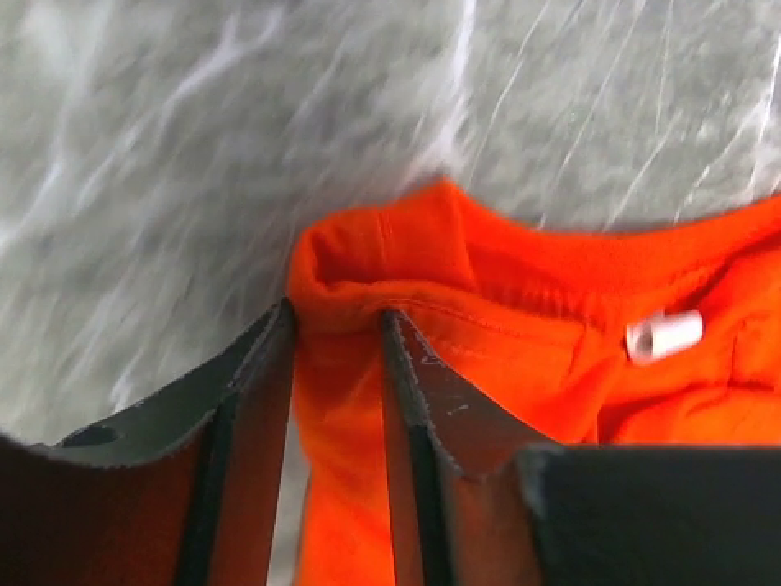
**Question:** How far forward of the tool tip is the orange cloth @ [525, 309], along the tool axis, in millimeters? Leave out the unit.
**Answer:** 17

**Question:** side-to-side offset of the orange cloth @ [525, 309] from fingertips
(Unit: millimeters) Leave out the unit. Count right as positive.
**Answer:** 50

